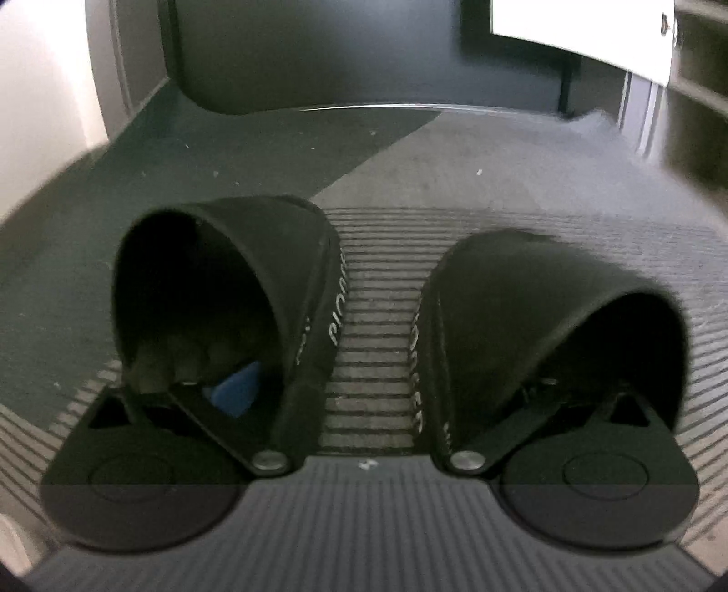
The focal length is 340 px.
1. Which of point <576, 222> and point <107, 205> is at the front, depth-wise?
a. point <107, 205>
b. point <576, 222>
b.
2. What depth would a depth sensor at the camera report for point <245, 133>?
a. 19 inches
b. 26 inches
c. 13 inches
a.
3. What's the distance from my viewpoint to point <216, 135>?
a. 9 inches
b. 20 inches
b.
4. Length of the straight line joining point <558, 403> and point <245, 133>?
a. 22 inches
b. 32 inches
a.
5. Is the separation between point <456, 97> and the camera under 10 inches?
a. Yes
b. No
b.
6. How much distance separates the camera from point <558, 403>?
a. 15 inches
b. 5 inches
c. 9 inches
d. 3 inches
d.
